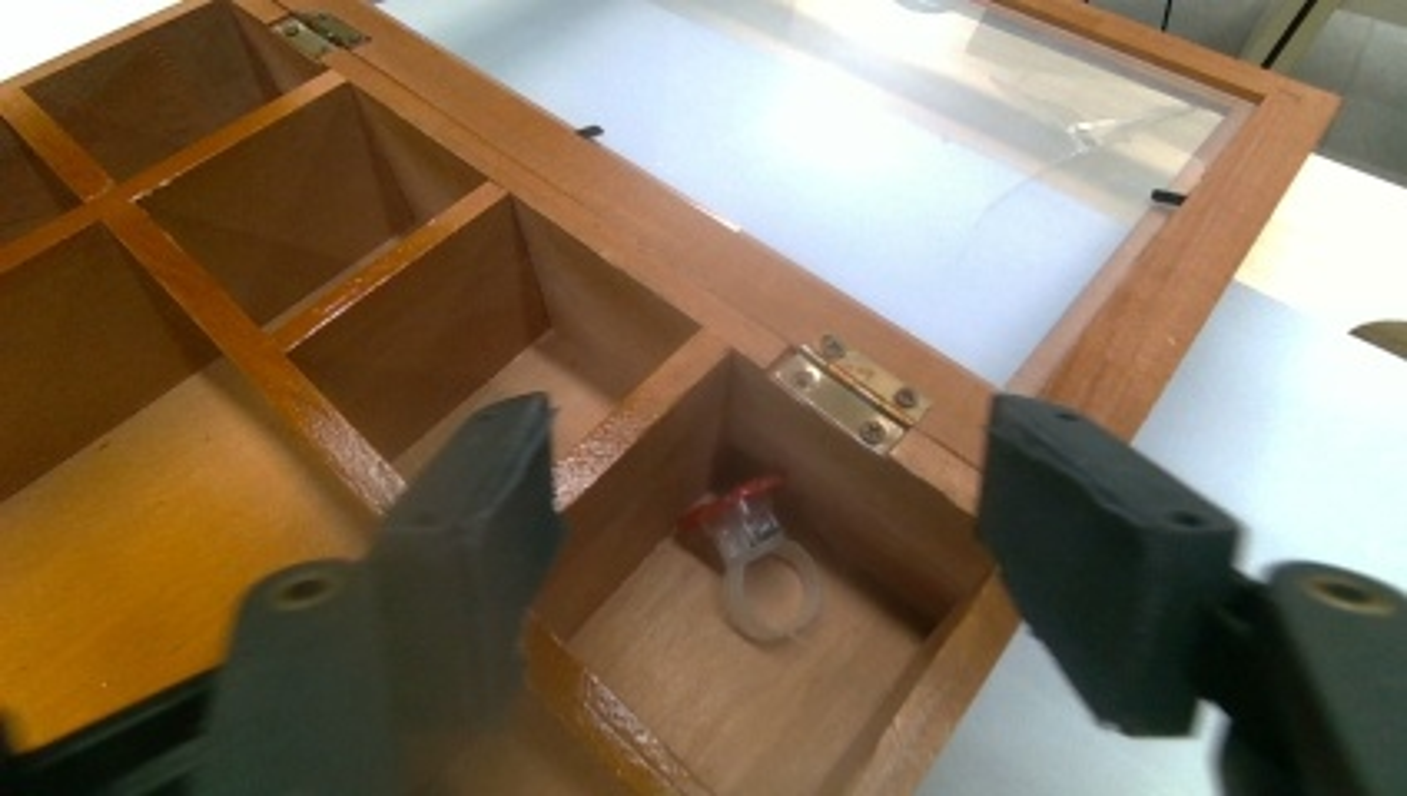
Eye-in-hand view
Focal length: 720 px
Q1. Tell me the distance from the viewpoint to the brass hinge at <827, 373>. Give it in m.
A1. 0.129 m.

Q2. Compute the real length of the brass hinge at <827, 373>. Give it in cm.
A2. 2.5 cm.

